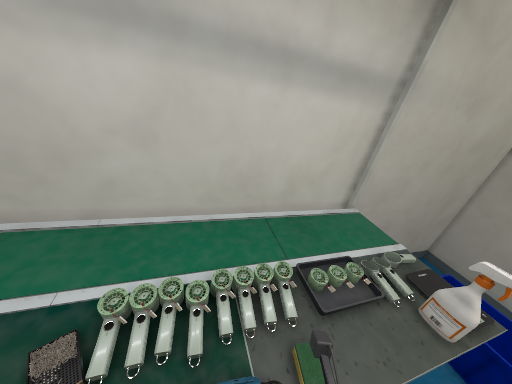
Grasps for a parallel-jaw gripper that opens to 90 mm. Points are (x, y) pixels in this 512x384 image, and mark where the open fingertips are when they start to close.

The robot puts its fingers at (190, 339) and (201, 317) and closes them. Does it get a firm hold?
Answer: No

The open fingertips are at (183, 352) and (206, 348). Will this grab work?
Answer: No

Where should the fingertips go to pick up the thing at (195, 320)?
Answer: [[182, 330], [209, 324]]

